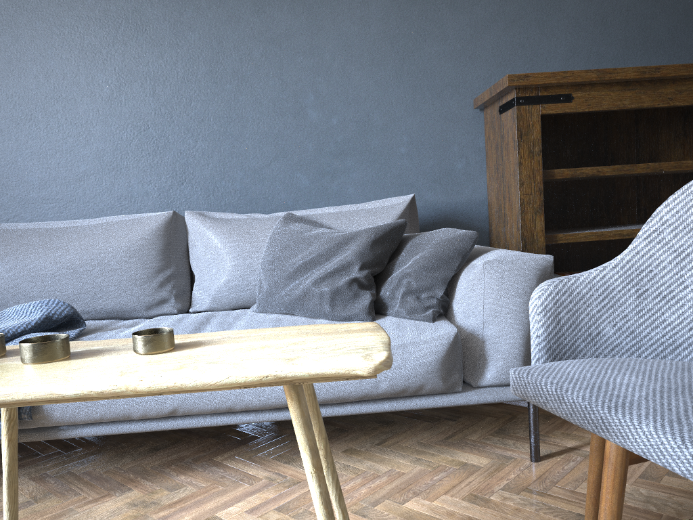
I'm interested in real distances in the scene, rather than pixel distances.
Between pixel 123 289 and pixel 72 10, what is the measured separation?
1177 millimetres

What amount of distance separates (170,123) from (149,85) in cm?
17

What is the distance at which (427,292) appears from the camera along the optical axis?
179 centimetres

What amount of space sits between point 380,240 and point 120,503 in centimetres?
104

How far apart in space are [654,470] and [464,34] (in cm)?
177

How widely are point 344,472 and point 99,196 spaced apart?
5.03 feet

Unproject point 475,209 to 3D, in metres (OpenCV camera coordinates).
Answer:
(0.54, -0.25, 2.53)

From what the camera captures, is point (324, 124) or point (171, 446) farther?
point (324, 124)

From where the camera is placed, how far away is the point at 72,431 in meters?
1.60

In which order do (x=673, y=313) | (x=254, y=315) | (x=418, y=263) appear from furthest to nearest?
(x=254, y=315), (x=418, y=263), (x=673, y=313)

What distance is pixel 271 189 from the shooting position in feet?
8.17

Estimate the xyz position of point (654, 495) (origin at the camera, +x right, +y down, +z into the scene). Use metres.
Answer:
(0.76, 0.56, 1.47)

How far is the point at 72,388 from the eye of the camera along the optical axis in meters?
0.78

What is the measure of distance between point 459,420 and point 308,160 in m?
1.19

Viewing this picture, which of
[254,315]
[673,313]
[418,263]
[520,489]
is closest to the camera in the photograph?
[673,313]

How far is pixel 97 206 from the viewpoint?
2.47 metres

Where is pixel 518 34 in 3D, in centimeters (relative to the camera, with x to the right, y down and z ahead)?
(71, -97, 248)

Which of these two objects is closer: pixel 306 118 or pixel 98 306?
pixel 98 306

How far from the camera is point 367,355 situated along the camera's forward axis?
829mm

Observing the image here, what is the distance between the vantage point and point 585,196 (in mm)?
2506

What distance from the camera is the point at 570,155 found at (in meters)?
2.49

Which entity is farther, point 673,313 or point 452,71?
point 452,71

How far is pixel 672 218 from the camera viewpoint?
119 centimetres
